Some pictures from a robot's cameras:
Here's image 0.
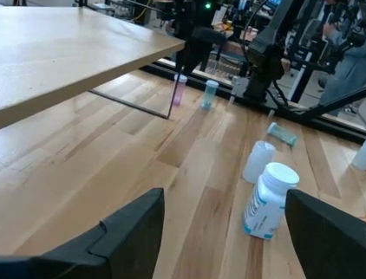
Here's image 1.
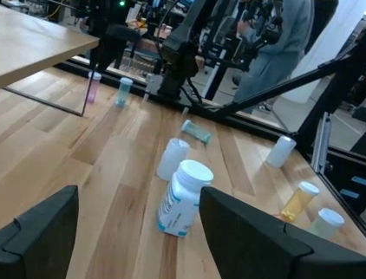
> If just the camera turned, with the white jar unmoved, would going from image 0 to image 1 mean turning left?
no
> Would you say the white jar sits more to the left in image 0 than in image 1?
no
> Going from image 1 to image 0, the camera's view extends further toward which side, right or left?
left
